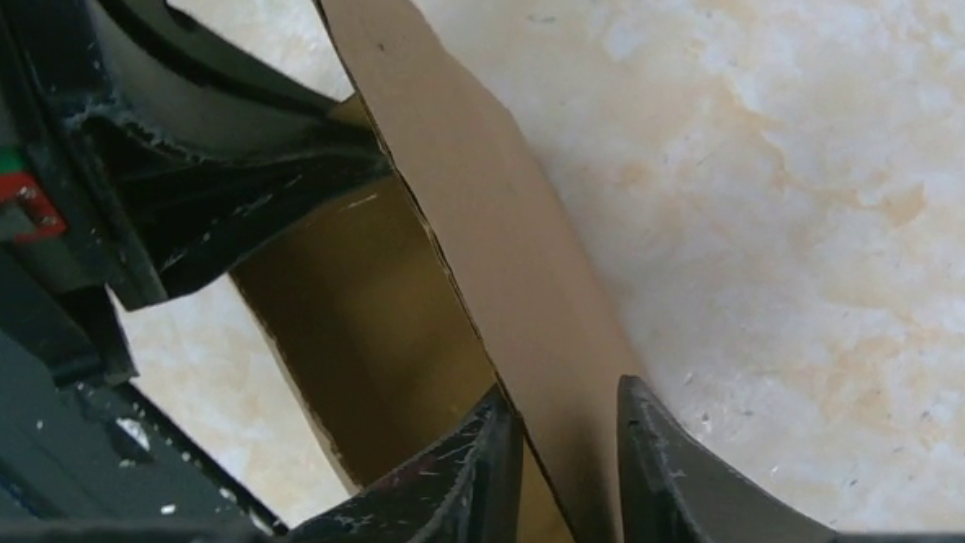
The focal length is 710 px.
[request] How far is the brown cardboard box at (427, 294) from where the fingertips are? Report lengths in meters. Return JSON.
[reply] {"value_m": 0.148}
